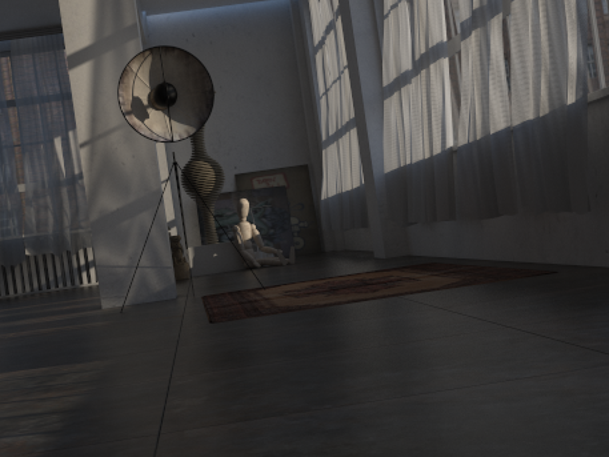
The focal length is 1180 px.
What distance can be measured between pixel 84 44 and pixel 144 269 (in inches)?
72.5

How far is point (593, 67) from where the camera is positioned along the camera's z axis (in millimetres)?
6111

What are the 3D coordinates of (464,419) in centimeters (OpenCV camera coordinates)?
(31, 37, 230)

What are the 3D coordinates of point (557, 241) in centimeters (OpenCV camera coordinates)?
(144, 8, 675)

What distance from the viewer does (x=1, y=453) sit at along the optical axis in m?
2.67

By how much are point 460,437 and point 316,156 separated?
16.0 metres

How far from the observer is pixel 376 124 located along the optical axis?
38.0 ft

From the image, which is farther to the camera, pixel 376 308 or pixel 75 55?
pixel 75 55

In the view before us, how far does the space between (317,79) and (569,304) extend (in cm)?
1269

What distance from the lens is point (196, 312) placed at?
7047 mm

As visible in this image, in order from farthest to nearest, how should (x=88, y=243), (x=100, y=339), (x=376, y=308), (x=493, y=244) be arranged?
(x=88, y=243)
(x=493, y=244)
(x=100, y=339)
(x=376, y=308)

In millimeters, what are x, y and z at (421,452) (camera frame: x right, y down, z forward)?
(202, 386, 2040)

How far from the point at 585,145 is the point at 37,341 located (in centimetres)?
307

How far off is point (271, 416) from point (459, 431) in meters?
0.60

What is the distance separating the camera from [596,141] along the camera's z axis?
5.89 meters

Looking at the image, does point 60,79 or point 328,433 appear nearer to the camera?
point 328,433

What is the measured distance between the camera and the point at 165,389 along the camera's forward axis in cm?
344

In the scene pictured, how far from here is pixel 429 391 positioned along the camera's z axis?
272 cm

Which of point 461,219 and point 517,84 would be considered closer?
point 517,84

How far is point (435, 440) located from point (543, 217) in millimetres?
4994

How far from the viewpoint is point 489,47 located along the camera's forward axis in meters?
7.06

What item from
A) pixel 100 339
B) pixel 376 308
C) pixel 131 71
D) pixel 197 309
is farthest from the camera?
pixel 131 71

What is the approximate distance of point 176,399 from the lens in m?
3.20
